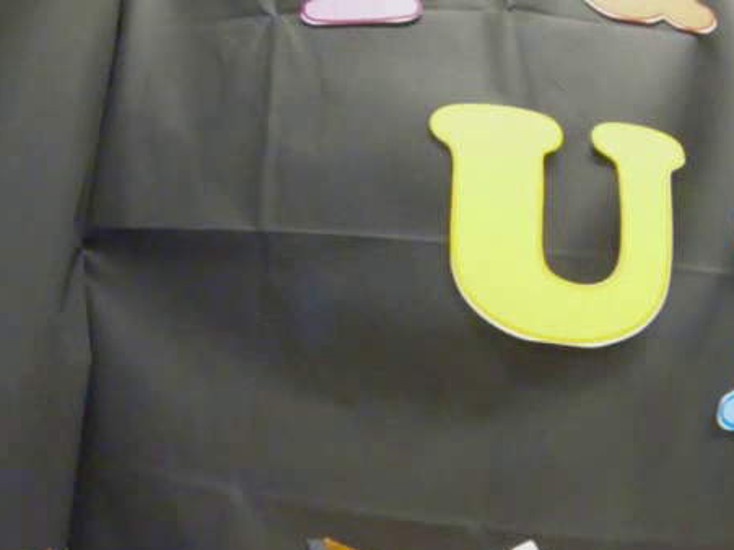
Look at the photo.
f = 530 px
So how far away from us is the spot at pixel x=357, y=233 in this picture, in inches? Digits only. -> 26.9
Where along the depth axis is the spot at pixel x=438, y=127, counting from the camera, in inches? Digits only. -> 26.8
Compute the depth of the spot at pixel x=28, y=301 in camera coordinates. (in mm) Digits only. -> 620
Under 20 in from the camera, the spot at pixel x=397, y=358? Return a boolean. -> false
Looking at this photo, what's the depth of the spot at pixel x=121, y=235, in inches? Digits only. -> 29.3
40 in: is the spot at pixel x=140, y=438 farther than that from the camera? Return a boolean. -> false
